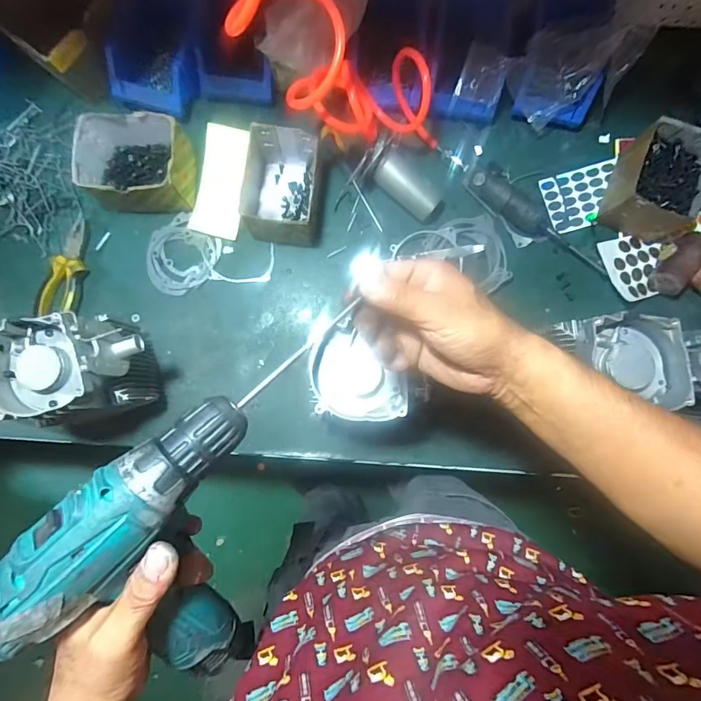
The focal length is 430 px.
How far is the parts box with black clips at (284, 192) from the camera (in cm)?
66.6
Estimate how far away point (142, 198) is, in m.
0.62
